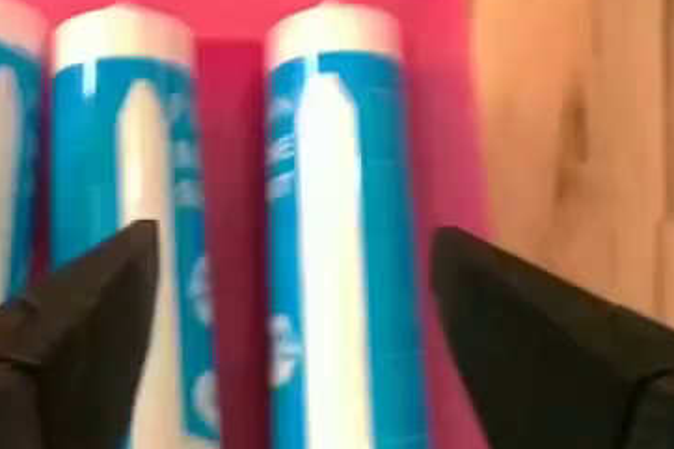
- the blue-and-white tube at (x=347, y=397) side relative to gripper (left/right): right
- the blue-and-white tube at (x=347, y=397) forward separation from the jaw tips along the approach axis: 36mm
- EE-frame vertical error the blue-and-white tube at (x=347, y=397): down by 65mm
